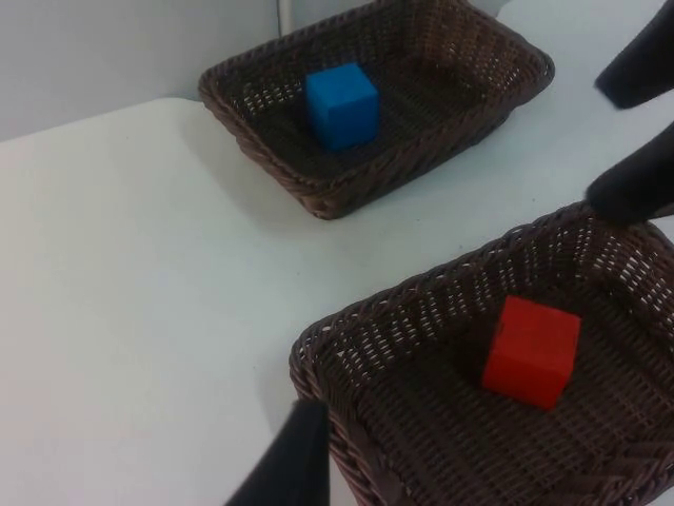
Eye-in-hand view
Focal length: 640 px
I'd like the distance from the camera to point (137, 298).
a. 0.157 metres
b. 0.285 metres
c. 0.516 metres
c

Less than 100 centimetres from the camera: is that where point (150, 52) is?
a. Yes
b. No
a

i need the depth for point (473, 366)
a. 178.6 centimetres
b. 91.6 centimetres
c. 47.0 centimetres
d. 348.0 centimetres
c

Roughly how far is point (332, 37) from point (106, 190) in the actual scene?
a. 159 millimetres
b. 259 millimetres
b

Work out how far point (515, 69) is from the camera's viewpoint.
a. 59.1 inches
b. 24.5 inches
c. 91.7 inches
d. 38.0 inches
b

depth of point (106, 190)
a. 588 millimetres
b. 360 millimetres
a

